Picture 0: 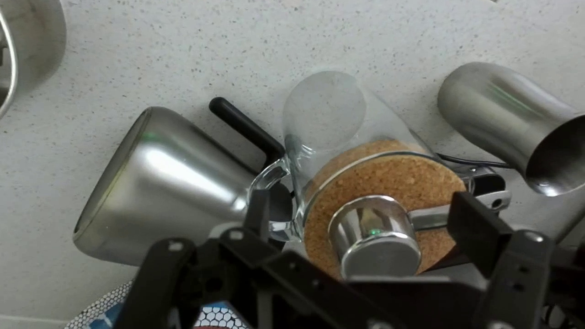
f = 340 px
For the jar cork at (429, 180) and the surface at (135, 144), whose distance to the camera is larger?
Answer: I think the surface at (135, 144).
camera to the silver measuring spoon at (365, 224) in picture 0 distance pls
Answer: 18.7cm.
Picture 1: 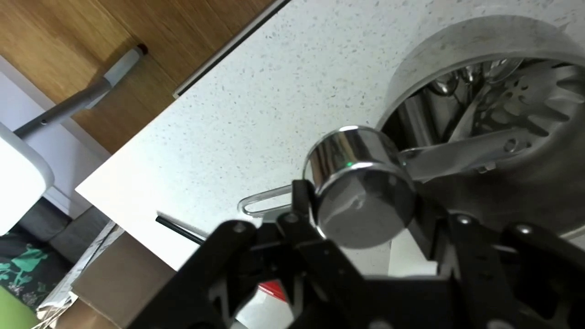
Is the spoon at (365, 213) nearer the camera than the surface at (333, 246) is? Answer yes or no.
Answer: no
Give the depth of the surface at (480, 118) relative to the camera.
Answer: It's 29.3cm away.
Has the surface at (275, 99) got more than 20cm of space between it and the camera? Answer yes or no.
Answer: yes
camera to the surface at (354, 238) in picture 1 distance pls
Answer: It's 16.0cm away.
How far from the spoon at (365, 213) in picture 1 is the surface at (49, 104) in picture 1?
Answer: I'd say 226.0cm.
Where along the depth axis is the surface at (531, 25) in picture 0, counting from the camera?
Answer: That's 37.0cm.
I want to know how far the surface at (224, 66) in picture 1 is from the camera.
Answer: Its depth is about 36.4cm.
